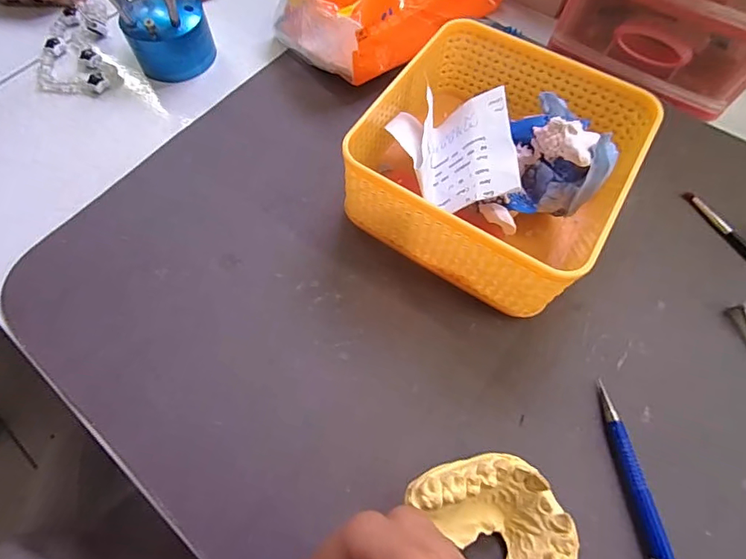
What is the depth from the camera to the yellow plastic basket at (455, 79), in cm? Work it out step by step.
Edge pixels: (358, 119), (607, 243)
Physical size across the line of sight ≈ 16.0 cm
Size in the image = √((607 - 358)² + (243 - 119)²) = 278 px
Focal length ≈ 450 px
Depth = focal length · physical size / size in the image = 450 · 16.0 / 278 = 25.9 cm
